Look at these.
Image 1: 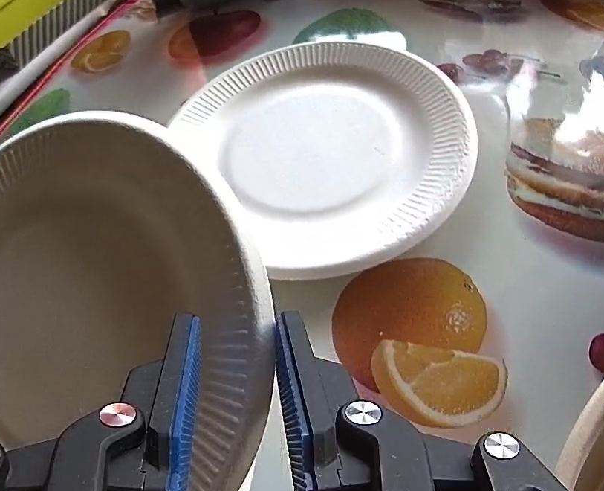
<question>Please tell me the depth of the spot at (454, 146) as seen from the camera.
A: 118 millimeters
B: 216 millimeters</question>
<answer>B</answer>
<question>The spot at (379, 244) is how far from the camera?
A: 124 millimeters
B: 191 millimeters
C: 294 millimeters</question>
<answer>B</answer>
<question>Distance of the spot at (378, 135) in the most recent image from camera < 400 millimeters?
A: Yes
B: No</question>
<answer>A</answer>
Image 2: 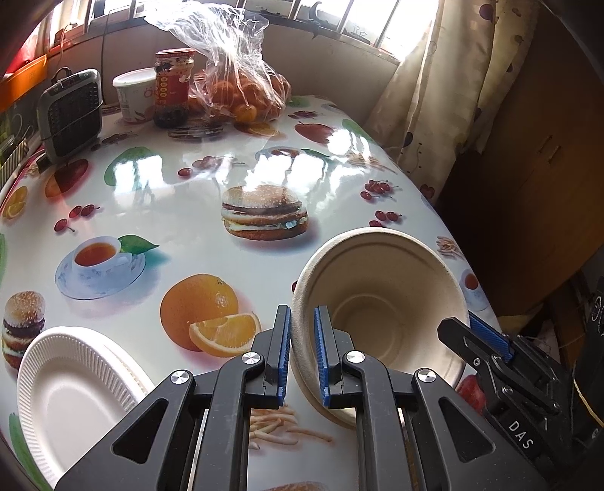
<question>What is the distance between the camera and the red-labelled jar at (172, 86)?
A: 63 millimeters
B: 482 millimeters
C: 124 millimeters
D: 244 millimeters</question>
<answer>D</answer>
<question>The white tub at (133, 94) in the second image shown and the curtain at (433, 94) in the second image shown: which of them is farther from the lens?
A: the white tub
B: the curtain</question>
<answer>B</answer>
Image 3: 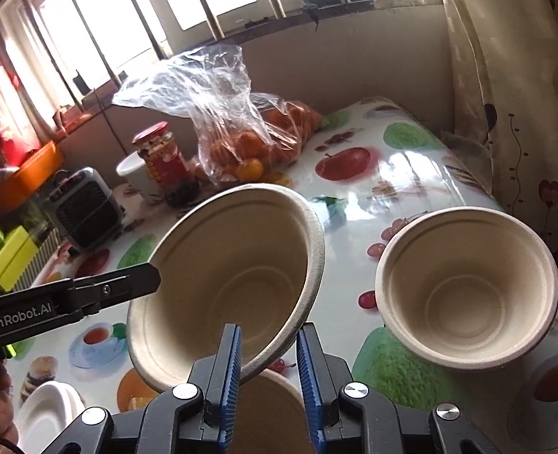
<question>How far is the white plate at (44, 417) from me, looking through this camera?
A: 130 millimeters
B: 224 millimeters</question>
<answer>B</answer>
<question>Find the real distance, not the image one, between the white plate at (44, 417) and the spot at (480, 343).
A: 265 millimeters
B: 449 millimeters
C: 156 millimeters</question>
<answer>B</answer>
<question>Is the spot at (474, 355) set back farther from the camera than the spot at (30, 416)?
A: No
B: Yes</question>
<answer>A</answer>
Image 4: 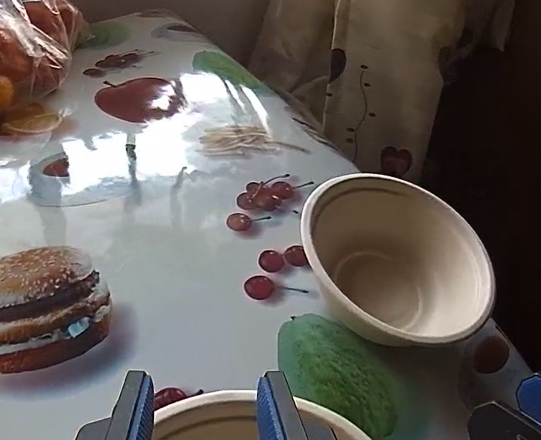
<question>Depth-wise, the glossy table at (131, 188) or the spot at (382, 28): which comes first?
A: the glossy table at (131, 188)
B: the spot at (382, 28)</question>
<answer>A</answer>
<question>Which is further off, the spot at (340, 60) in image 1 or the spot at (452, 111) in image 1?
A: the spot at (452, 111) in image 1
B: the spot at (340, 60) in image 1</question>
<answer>B</answer>
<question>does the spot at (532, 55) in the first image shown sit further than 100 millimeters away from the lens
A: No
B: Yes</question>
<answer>B</answer>
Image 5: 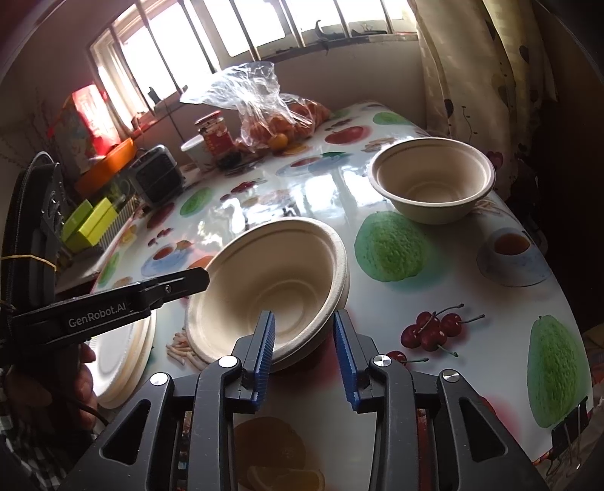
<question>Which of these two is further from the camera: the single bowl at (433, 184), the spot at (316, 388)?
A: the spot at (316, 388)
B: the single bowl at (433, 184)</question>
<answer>B</answer>
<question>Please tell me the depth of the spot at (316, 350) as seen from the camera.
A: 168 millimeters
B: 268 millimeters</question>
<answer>A</answer>
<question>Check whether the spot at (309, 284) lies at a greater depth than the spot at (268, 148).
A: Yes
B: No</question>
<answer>B</answer>
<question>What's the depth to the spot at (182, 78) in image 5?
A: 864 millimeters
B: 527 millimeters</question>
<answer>B</answer>
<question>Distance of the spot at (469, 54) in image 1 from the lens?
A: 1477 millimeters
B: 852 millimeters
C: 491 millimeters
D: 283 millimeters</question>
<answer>D</answer>
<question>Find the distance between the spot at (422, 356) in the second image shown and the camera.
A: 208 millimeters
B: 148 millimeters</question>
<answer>B</answer>
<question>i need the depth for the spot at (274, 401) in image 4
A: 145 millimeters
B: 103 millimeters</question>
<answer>B</answer>
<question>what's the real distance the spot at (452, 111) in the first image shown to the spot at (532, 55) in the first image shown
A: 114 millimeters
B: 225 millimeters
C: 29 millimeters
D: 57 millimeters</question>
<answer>A</answer>
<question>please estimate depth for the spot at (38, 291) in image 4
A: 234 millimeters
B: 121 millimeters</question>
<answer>A</answer>
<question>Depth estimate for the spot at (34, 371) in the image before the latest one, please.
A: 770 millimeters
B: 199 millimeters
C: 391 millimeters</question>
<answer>B</answer>
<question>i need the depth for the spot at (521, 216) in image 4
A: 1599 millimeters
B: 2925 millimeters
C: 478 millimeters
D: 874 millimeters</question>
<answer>D</answer>
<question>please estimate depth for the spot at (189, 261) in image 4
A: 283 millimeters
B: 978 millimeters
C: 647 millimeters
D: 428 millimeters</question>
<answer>A</answer>
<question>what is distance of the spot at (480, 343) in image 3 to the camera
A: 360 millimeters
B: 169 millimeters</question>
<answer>B</answer>
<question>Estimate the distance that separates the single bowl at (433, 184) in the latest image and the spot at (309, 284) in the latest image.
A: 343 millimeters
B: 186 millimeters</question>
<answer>B</answer>
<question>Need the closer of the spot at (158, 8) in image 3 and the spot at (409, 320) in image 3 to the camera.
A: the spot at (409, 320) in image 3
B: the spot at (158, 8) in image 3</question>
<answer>A</answer>
